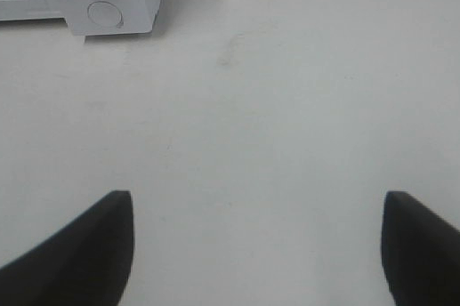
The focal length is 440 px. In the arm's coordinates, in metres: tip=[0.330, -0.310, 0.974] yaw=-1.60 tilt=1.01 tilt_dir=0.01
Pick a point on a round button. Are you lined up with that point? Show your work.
Round button: at (103, 13)
Spot straight below the gripper: below the image
Offset right in the image ~ -0.179 m
Offset up in the image ~ 0.331 m
Image right, in the arm's axes = (cos(yaw), sin(yaw)) = (cos(-1.60), sin(-1.60)) = (-0.029, -1.000)
Image up, in the arm's axes = (-sin(yaw), cos(yaw)) = (1.000, -0.029)
Move = offset right * image right + offset up * image up = -0.179 * (-0.029, -1.000) + 0.331 * (1.000, -0.029) = (0.336, 0.169) m
Target = tip + move = (0.330, -0.310) + (0.336, 0.169) = (0.666, -0.141) m
Distance to move = sqrt(0.336**2 + 0.169**2) = 0.376 m
Lined up (within 0.02 m)? 0.376 >= 0.02, so no
